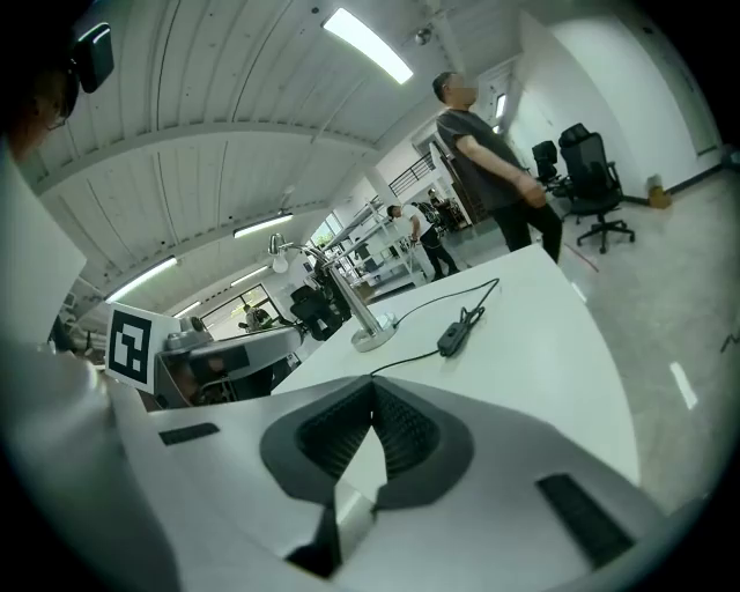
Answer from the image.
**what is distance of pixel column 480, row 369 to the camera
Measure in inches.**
Approximately 8.0 in.

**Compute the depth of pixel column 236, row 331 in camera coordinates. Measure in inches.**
Approximately 197.3 in.

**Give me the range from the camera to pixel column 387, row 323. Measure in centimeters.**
Approximately 45.4 cm.

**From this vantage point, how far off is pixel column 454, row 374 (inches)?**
Approximately 8.9 in.

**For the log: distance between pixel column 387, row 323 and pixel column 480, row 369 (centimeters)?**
Approximately 27.3 cm.

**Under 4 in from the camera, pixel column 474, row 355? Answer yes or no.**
No.

